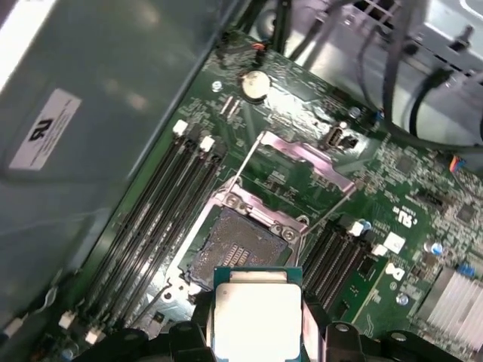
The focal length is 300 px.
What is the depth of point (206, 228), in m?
0.21
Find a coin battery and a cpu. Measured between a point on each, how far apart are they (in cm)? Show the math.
Coin battery: pixel (256, 84), depth: about 20.9 cm
Cpu: pixel (256, 317), depth: about 14.8 cm
Difference in the image plane: about 13.6 cm
Depth difference = 20.9 - 14.8 = 6.1 cm
Distance = sqrt(difference in the image plane^2 + depth difference^2) = sqrt(13.6^2 + 6.1^2) = 14.9 cm
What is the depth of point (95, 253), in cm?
21.0
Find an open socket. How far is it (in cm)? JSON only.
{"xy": [240, 250], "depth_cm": 21.2}
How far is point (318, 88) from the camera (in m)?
0.22
